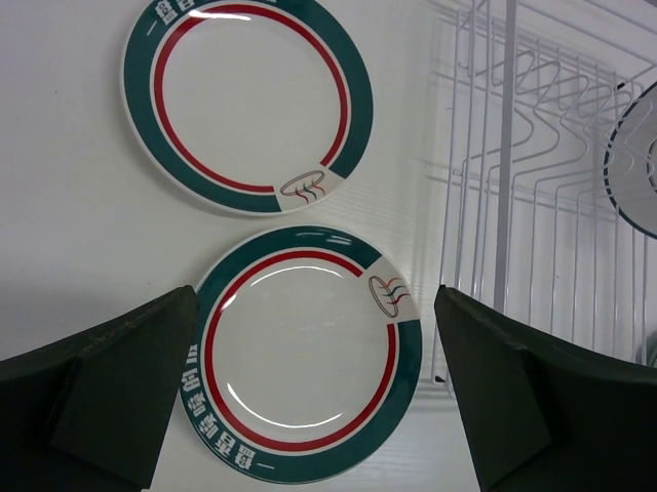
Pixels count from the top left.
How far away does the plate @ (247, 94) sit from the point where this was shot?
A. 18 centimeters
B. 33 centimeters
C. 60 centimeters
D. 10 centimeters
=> B.
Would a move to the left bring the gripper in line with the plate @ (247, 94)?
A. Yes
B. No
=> A.
